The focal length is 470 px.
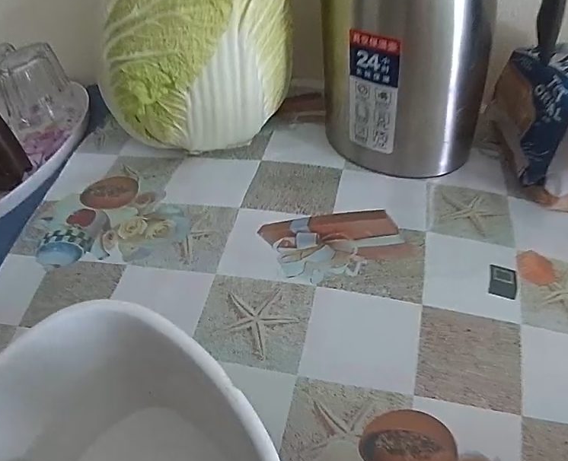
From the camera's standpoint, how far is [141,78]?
1.024 feet

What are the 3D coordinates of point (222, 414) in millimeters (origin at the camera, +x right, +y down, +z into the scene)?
(-17, 52, 123)

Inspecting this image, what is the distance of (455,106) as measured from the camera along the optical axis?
0.33 m

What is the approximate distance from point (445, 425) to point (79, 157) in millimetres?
384

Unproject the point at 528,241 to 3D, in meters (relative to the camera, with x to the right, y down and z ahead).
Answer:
(0.178, -0.003, 0.313)

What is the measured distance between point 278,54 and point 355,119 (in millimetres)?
76

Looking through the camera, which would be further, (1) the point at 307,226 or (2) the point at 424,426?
(1) the point at 307,226

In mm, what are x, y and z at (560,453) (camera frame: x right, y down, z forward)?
(160, 112, 208)

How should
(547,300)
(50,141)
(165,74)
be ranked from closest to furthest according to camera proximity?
(547,300)
(165,74)
(50,141)

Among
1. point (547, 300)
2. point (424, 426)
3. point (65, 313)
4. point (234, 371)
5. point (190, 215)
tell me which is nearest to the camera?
point (65, 313)

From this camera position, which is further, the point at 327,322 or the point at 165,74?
the point at 165,74

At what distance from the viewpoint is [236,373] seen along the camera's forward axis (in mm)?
256

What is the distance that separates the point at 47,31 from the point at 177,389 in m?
0.51

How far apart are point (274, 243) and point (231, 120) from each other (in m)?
0.10

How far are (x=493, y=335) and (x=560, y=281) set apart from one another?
0.254 feet

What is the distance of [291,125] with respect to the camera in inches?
16.72

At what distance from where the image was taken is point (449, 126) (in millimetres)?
338

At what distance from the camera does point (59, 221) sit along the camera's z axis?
1.175 ft

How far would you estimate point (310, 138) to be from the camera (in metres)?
0.41

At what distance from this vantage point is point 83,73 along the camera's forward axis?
0.52 meters

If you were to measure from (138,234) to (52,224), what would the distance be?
86 mm

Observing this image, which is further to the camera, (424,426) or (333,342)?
(333,342)

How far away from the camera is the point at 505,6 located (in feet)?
1.19
